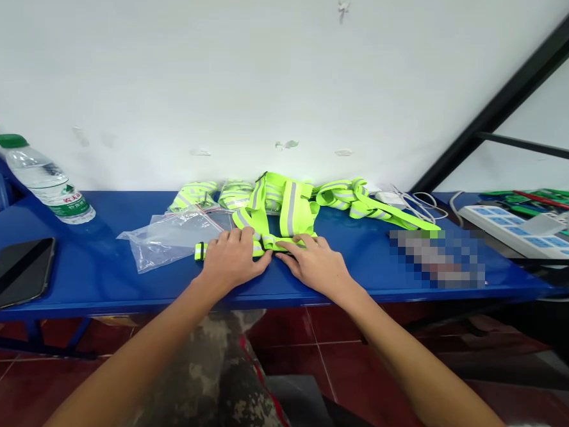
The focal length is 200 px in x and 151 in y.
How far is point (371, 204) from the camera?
537 mm

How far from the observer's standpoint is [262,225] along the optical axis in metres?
0.45

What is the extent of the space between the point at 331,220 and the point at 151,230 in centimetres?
45.3

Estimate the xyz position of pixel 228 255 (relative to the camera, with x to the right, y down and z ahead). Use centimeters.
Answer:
(-8.6, 8.6, 29.8)

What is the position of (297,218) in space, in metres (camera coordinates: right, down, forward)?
(0.023, 0.014, 0.417)

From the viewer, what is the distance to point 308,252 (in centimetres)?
33.4

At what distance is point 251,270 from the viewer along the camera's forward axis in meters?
0.31

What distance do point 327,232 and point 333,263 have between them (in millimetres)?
269

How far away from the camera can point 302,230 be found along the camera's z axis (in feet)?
1.40

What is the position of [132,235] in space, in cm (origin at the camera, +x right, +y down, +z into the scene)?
(-27.8, 5.3, 32.5)

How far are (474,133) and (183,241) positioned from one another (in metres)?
0.75

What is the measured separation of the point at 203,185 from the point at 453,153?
0.65 metres

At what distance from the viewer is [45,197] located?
0.30 metres

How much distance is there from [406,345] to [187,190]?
51.6 centimetres

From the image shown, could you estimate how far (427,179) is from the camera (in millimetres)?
677

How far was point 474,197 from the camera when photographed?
779 millimetres

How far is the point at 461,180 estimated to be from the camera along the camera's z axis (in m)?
0.76

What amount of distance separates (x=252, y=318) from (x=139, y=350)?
0.33m
